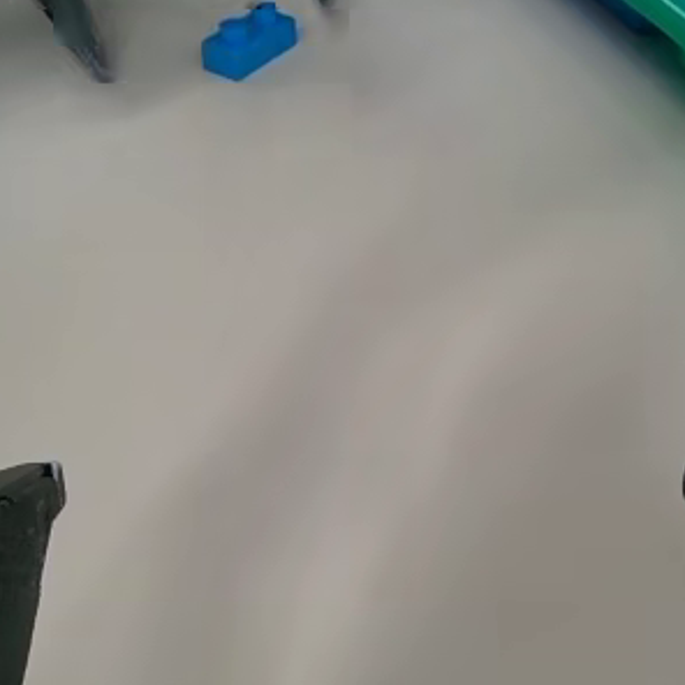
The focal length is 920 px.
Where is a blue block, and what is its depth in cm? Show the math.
Location: (260, 35)
Opposite edges: (204, 68), (289, 15)
Apparent span = √((289 - 204)² + (68 - 15)²) = 100 px
Actual span ≈ 3.2 cm
Distance = focal length × actual span / apparent span = 920 × 3.2 / 100 = 29.4 cm
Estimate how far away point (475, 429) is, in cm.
18.9
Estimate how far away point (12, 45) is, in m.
0.30
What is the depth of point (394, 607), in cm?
16.1
